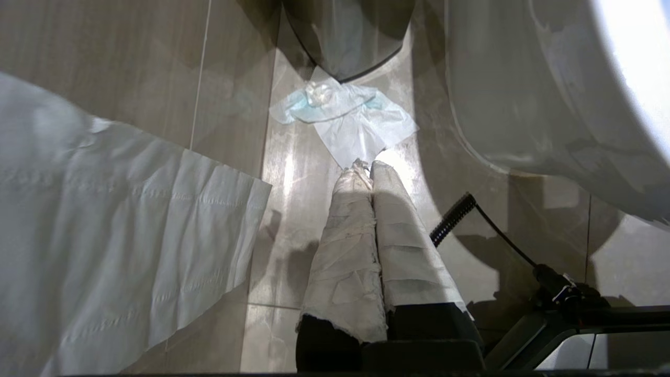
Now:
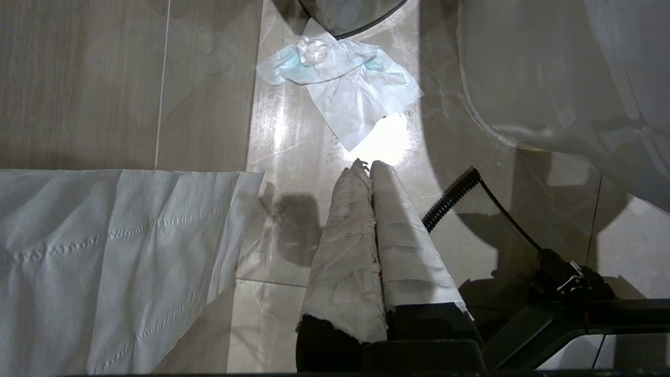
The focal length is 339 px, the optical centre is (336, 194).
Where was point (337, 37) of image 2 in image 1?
[340, 82]
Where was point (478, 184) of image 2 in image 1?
[474, 208]
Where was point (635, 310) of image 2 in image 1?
[626, 314]
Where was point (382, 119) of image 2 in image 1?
[382, 151]
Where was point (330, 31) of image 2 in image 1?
[334, 76]
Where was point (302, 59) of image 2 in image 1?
[310, 101]
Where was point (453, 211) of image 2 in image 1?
[452, 234]
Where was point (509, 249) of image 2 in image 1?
[509, 271]
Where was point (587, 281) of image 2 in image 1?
[580, 291]
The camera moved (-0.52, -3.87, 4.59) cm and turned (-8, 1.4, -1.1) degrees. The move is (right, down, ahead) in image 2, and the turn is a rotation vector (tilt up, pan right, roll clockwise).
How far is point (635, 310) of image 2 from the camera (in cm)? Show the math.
Same point in image 1: (626, 314)
Lens distortion: small
Corrected for the turn = (626, 314) rotated by (8, -1.4, 1.1) degrees = (599, 266)
Shift in y = 266 − 310 = -44 px
Pixels from centre = 266 − 194 = 72 px
Depth = (focal length × move down − pixels from centre × move ahead) / shift = (339 × (-3.87) − 72 × 4.59) / (-44) = (-1311.93 − 330.48) / (-44) = -1642.41 / (-44) = 37.3 cm
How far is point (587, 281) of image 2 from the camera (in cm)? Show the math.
Same point in image 1: (580, 291)
Lens distortion: small
Corrected for the turn = (580, 291) rotated by (8, -1.4, 1.1) degrees = (559, 245)
Shift in y = 245 − 281 = -36 px
Pixels from centre = 245 − 194 = 51 px
Depth = (focal length × move down − pixels from centre × move ahead) / shift = (339 × (-3.87) − 51 × 4.59) / (-36) = (-1311.93 − 234.09) / (-36) = -1546.02 / (-36) = 42.9 cm
